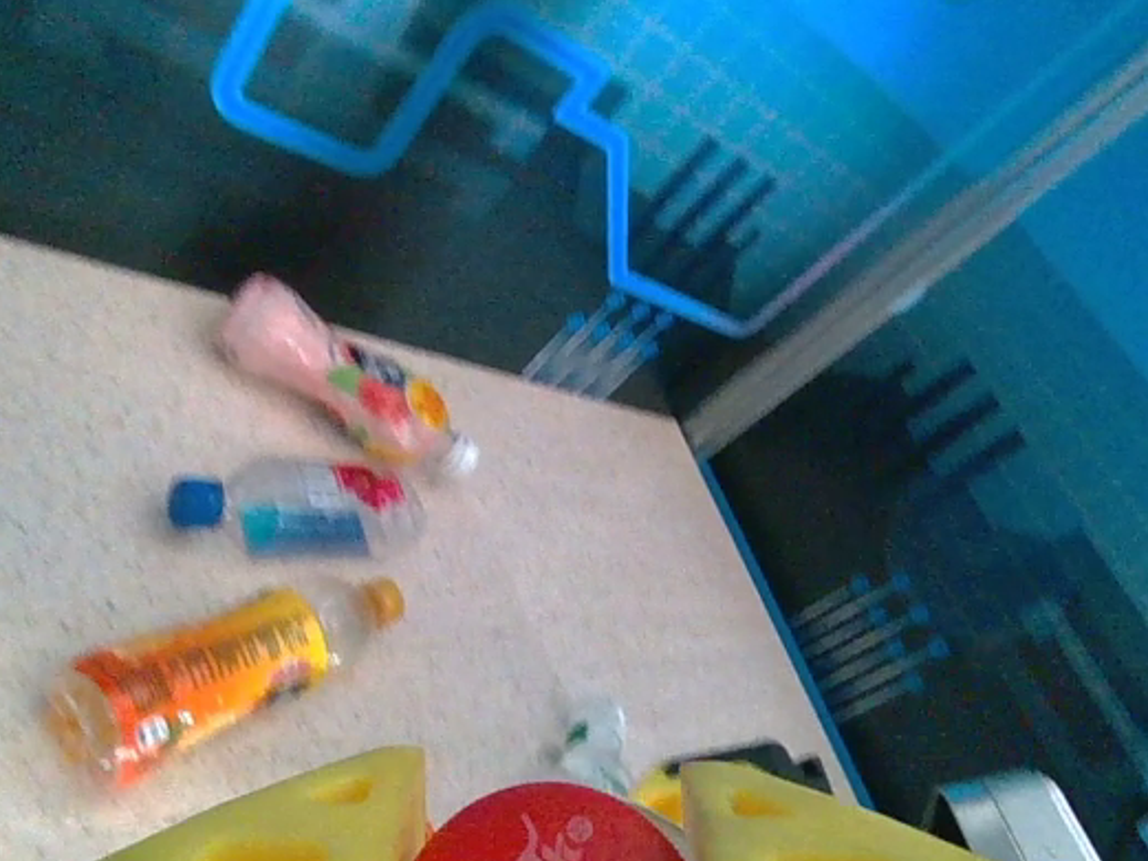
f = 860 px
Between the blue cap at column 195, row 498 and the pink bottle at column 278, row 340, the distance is 152 mm.
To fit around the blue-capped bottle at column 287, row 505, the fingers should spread 60 mm.
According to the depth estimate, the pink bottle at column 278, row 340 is 594 mm from the camera.
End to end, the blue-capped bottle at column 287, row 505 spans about 163 mm.
